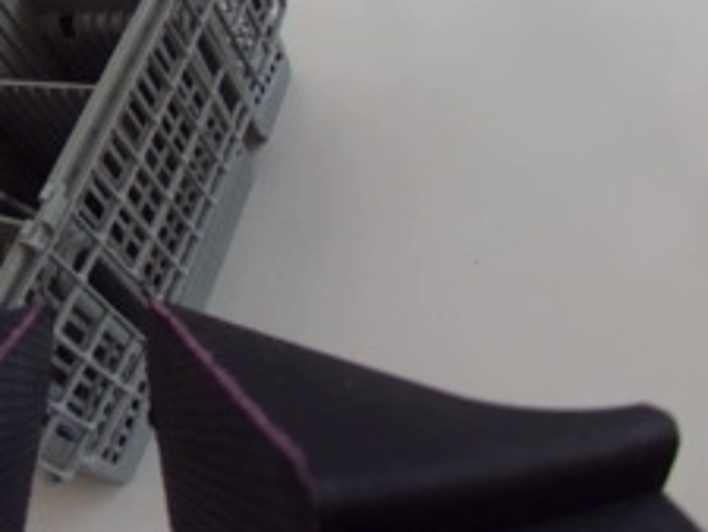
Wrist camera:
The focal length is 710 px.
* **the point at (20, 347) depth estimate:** 8.1 cm
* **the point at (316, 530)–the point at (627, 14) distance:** 33.5 cm
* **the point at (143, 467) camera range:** 26.0 cm
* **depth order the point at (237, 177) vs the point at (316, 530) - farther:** the point at (237, 177)
